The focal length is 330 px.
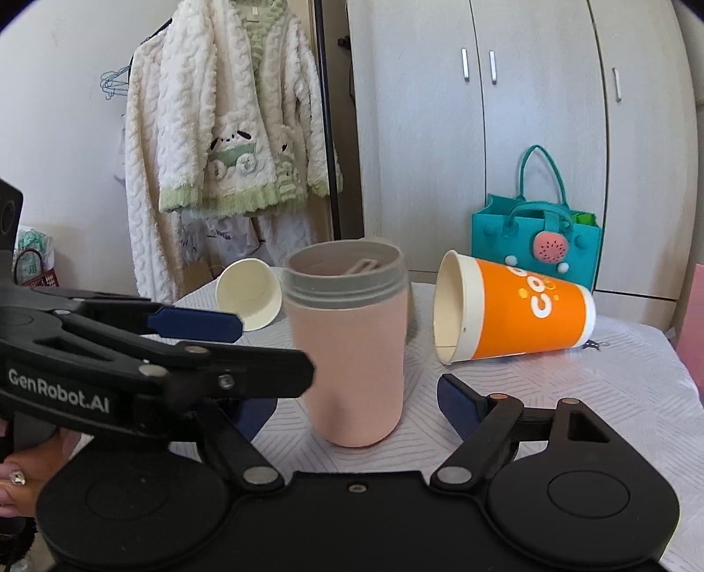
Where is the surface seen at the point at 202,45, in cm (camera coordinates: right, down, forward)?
(-32.8, -55.3, 47.1)

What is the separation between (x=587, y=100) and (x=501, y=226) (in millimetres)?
467

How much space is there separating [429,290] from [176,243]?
79.7 cm

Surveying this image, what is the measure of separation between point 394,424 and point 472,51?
0.884 meters

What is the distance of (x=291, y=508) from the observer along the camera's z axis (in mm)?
49

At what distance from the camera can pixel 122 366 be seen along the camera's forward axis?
2.54 inches

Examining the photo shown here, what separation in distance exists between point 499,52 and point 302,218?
769 mm

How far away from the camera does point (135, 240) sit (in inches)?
29.78

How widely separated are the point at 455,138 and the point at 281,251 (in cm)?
63.4

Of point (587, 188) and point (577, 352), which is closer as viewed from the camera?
point (577, 352)

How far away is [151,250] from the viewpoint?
2.537ft

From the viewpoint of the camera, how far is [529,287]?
0.740 ft

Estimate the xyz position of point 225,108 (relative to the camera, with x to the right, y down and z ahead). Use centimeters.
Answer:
(-28.8, -43.6, 58.5)

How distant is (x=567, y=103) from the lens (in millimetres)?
580

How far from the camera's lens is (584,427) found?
0.074 meters

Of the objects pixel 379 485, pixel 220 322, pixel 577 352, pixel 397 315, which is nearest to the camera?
pixel 379 485

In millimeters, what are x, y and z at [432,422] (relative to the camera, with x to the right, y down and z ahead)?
(49, 76, 200)

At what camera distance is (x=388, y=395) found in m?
0.170

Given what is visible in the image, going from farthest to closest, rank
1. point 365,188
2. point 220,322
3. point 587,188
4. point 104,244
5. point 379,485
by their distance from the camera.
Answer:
point 104,244 → point 365,188 → point 587,188 → point 220,322 → point 379,485

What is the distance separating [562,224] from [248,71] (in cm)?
76.2

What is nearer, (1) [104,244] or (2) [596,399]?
(2) [596,399]

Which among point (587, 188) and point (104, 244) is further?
point (104, 244)

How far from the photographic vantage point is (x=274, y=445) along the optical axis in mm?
190
